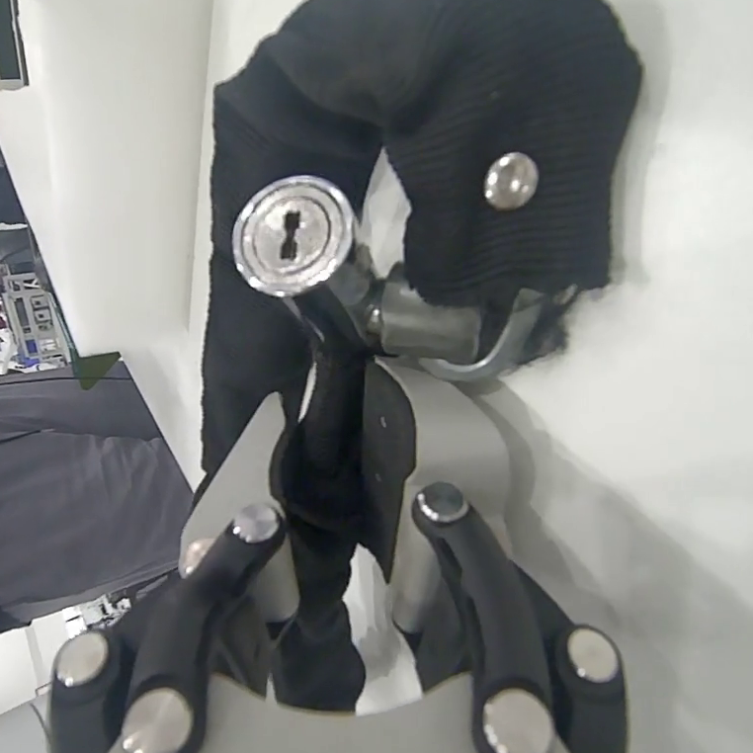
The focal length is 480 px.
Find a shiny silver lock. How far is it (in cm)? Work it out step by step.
Location: (296, 230)
Endpoints: (247, 281), (338, 190)
Span in pixels = sqrt((338 - 247)^2 + (281 - 190)^2) = 129 px
Actual span ≈ 2.4 cm
Depth = focal length * actual span / span in pixels = 480 * 2.4 / 129 = 8.9 cm
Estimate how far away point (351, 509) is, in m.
0.12
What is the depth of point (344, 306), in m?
0.10
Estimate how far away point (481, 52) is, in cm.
6.6
